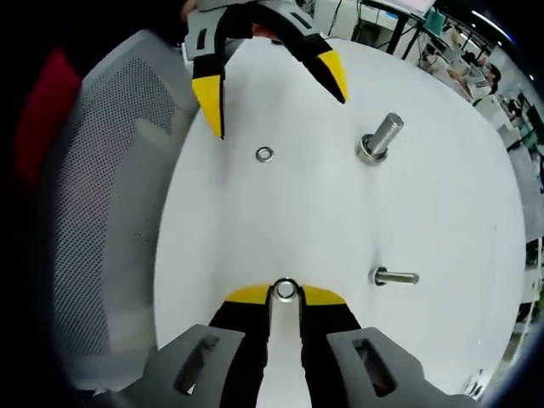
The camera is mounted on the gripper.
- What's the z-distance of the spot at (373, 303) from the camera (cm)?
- 14.3 cm
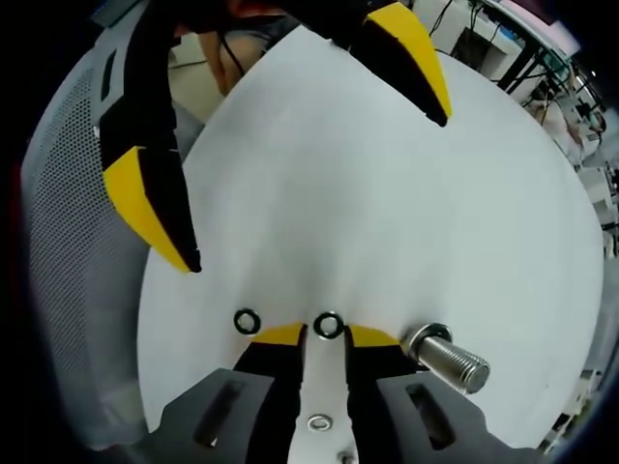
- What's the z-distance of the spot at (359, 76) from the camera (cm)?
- 16.1 cm
